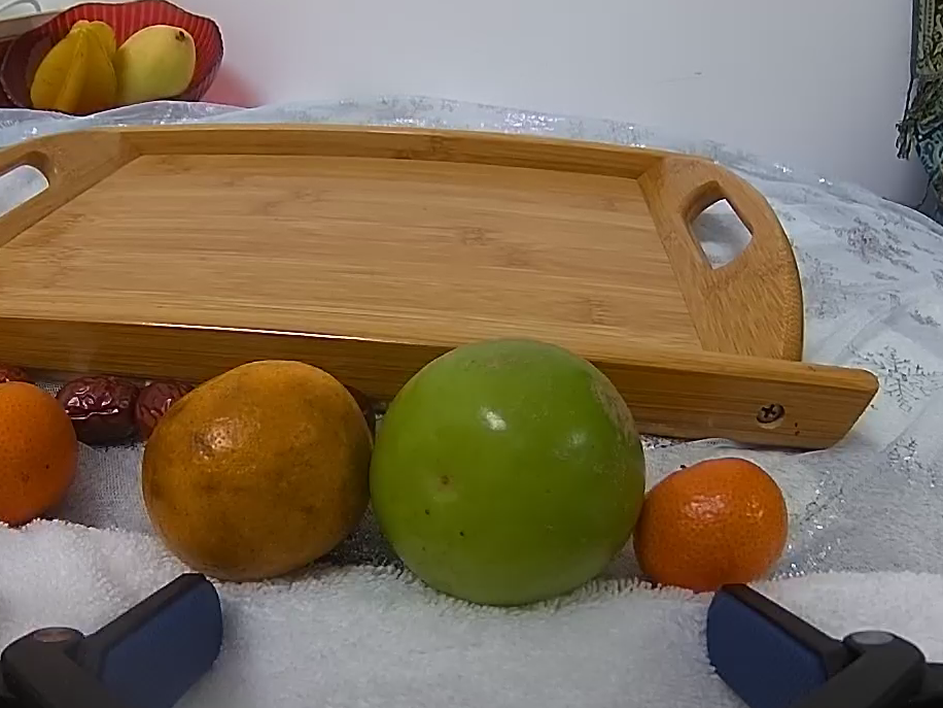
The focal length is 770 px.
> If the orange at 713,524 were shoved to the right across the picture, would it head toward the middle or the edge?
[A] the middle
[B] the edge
B
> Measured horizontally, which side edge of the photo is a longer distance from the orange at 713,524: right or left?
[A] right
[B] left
B
